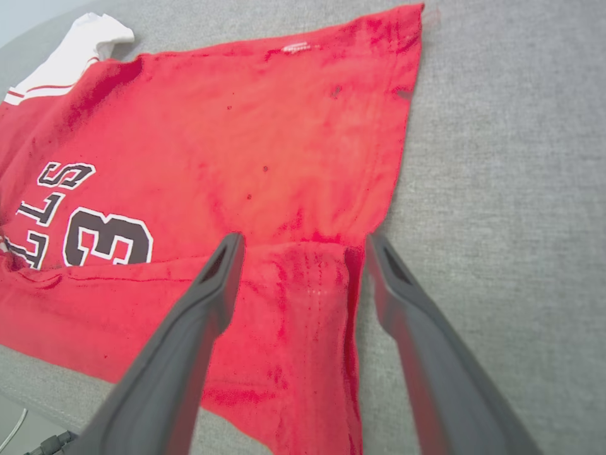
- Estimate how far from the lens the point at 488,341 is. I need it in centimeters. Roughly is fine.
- 12 centimeters.
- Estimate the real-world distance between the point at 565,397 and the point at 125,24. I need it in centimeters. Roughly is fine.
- 45 centimeters.
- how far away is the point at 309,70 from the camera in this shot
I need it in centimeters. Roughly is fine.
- 19 centimeters.
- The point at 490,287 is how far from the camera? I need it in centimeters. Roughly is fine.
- 13 centimeters.
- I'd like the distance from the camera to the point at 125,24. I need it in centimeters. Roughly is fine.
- 32 centimeters.
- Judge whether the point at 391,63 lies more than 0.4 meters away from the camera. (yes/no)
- No.
